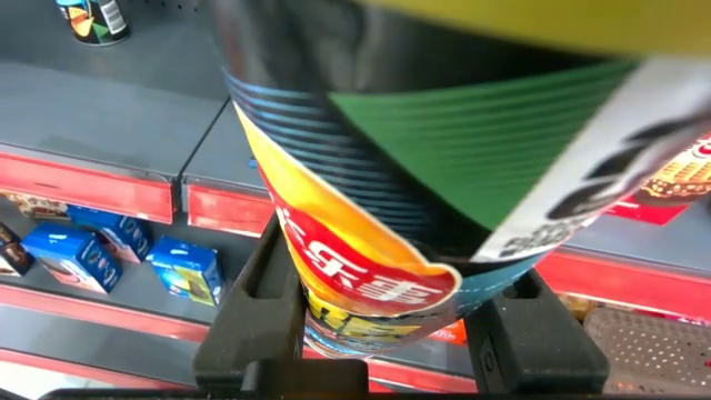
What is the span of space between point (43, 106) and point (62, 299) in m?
0.499

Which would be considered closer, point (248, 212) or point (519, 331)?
point (519, 331)

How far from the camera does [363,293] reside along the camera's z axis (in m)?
0.073

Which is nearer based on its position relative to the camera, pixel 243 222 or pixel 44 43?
pixel 243 222

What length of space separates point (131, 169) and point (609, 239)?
1.487 ft

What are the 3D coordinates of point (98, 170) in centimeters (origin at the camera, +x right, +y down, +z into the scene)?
(-24.5, -2.7, 34.7)

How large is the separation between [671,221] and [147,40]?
25.27 inches

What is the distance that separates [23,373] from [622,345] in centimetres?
148.3

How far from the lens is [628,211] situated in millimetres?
337

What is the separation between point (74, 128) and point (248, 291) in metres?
0.405

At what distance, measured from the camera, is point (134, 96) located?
1.361 ft

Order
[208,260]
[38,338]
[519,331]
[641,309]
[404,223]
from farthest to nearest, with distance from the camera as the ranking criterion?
[38,338] → [208,260] → [641,309] → [519,331] → [404,223]

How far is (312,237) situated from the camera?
0.063m

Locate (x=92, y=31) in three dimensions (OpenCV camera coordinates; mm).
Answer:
(-334, -215, 462)

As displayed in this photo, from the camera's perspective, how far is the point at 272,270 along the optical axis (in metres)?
0.094

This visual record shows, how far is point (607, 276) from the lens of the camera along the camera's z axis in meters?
0.324

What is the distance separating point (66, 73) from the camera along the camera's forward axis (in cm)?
43.0

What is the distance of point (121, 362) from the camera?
1.009 meters

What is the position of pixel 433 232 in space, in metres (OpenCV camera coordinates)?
(0.012, 0.005, 0.055)

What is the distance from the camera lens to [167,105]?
410 millimetres

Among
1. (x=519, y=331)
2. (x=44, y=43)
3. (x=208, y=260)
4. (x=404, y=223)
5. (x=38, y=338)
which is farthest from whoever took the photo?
(x=38, y=338)

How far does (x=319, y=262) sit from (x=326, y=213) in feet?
0.053

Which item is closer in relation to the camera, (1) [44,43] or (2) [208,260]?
(1) [44,43]
